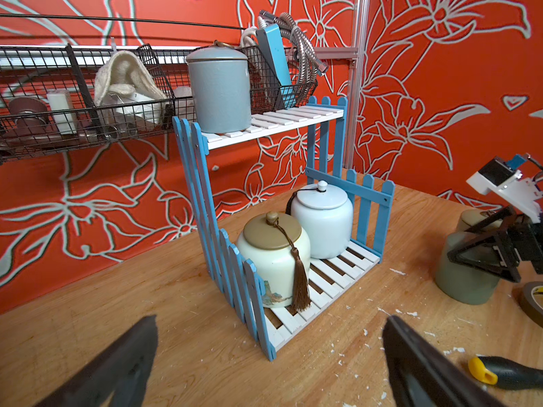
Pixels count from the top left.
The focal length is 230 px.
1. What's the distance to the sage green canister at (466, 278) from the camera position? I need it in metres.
0.370 meters
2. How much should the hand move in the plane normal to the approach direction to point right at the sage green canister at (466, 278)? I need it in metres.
0.324 meters to the right / 0.190 meters down
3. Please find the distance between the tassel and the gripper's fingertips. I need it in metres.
0.267 meters
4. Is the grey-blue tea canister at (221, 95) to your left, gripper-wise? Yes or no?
yes
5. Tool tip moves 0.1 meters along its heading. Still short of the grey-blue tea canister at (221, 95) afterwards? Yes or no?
yes
